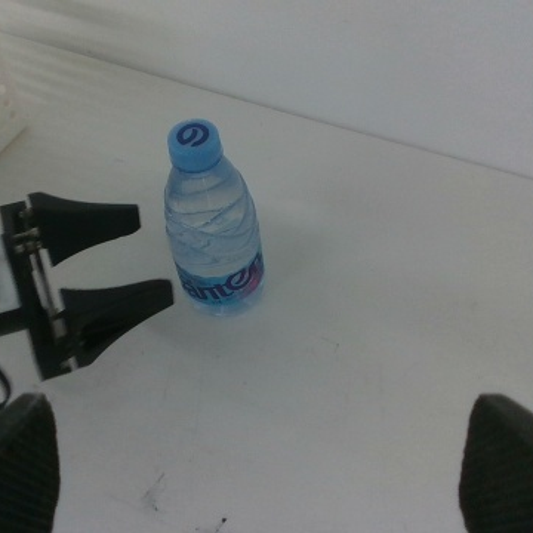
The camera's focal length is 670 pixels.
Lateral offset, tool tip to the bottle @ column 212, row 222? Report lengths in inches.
left: 0.6 inches
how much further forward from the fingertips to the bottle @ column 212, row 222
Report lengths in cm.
31.6 centimetres
